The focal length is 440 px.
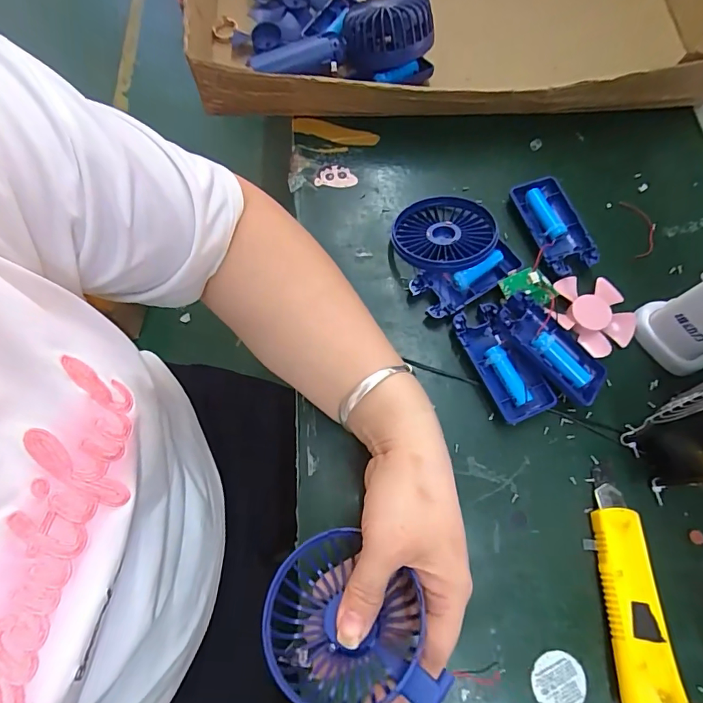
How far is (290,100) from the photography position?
1.325ft

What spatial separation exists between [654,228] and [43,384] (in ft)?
1.557

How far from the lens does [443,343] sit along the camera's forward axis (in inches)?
14.16

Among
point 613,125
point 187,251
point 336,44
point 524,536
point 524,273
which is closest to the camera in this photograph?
point 187,251

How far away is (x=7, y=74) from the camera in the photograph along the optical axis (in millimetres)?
185

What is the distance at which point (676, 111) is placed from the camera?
440 millimetres

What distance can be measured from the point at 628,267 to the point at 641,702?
0.317 meters

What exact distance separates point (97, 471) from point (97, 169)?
150mm

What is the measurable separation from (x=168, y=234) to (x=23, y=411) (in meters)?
0.124

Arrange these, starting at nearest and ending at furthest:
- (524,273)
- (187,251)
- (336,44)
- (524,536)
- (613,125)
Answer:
(187,251)
(524,536)
(524,273)
(336,44)
(613,125)

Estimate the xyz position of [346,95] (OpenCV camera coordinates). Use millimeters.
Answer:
(-5, -232, 397)

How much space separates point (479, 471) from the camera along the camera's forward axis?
325 millimetres

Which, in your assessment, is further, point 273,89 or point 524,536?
point 273,89

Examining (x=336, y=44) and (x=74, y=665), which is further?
(x=336, y=44)

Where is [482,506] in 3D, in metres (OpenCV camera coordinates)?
(0.094, 0.112, 0.317)

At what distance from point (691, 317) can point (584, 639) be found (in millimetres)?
233

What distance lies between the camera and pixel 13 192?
0.611ft

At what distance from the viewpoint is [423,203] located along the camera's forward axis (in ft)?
1.298

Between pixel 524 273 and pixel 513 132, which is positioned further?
pixel 513 132

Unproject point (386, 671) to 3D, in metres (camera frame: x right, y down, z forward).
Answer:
(0.019, 0.175, 0.240)

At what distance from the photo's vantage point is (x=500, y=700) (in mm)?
276

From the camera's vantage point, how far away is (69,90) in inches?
8.51

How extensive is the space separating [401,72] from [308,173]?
0.136 m
